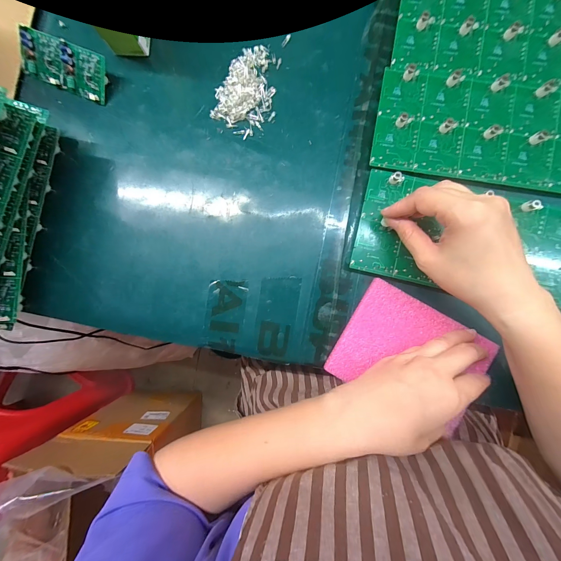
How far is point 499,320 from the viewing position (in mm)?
196

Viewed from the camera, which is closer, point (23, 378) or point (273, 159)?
point (273, 159)

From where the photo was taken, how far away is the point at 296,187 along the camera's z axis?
28.2 cm

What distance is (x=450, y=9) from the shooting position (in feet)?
0.889

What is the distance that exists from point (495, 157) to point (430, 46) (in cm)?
13.6

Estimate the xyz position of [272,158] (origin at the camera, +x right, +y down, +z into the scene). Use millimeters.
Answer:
(-9, -135, 283)

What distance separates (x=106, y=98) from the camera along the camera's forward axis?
0.289m

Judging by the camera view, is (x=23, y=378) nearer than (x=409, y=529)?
No

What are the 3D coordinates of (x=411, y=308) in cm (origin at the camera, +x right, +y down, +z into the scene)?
(13.4, 2.9, 26.3)

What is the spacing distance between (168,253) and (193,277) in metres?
0.040

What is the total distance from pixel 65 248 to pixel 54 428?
2.465 feet

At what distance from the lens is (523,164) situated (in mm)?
265

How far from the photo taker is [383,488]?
0.619 feet

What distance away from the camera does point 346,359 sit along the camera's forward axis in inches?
10.33

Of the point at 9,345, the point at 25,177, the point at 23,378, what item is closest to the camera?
the point at 25,177

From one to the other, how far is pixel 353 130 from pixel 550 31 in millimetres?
221

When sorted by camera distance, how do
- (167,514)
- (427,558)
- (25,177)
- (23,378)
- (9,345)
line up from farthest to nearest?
(23,378), (9,345), (25,177), (167,514), (427,558)

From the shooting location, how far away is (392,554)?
0.507 feet

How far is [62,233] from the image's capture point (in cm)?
28.3

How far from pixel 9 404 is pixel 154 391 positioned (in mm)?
531

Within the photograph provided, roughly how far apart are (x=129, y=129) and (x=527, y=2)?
444 mm

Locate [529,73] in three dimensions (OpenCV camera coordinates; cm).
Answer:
(25.8, -21.5, 26.6)

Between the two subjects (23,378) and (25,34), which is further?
(23,378)
